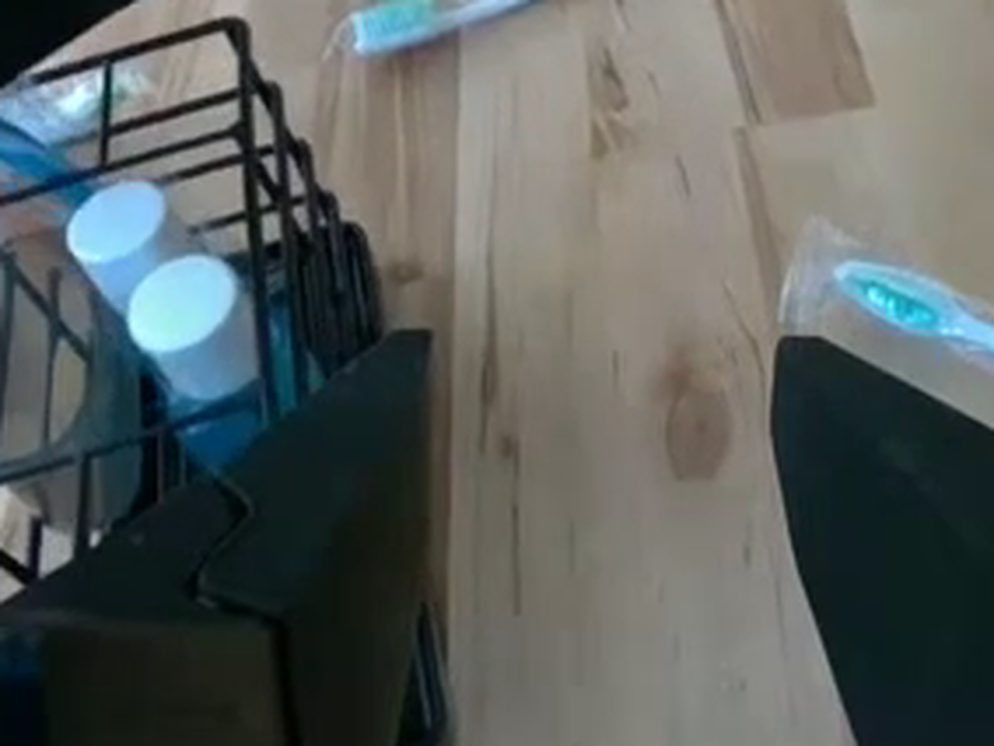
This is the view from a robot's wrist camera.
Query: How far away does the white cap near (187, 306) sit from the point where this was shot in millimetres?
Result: 220 mm
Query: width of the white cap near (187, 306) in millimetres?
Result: 22 mm
